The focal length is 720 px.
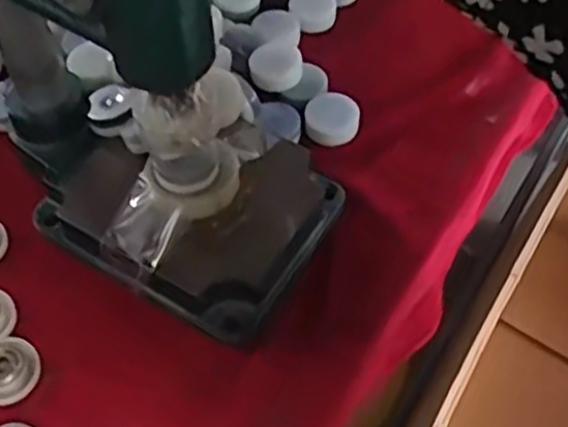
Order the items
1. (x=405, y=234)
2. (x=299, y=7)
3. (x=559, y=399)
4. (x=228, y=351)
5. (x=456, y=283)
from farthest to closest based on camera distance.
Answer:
(x=456, y=283) > (x=559, y=399) > (x=299, y=7) > (x=405, y=234) > (x=228, y=351)

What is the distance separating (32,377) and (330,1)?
322mm

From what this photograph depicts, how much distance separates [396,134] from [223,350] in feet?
0.578

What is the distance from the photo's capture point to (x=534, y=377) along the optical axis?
1201 millimetres

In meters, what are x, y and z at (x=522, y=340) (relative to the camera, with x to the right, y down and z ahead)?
(0.382, 0.203, 1.169)

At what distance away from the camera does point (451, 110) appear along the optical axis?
18.13 inches

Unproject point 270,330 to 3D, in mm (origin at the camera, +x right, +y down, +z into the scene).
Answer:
(-7, 60, 370)

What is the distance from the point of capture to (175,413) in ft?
1.143

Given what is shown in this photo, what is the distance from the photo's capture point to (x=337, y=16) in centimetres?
52.4

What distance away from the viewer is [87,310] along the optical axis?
1.250 feet

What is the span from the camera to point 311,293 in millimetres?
385

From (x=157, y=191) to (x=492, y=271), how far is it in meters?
1.042

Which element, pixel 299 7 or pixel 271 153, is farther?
pixel 299 7

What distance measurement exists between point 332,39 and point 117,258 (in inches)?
9.41

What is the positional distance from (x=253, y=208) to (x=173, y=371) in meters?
0.094

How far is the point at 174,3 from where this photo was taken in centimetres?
28.1

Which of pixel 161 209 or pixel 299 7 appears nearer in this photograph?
pixel 161 209

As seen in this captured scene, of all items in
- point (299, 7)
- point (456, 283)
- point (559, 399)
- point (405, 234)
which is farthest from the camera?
point (456, 283)

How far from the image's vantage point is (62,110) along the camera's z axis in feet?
1.343

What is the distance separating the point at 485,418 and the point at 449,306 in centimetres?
21.3

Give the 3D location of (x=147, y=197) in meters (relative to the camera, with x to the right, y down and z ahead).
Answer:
(-0.072, -0.008, 0.377)

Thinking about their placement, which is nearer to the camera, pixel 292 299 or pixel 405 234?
pixel 292 299

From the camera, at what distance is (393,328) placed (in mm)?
412
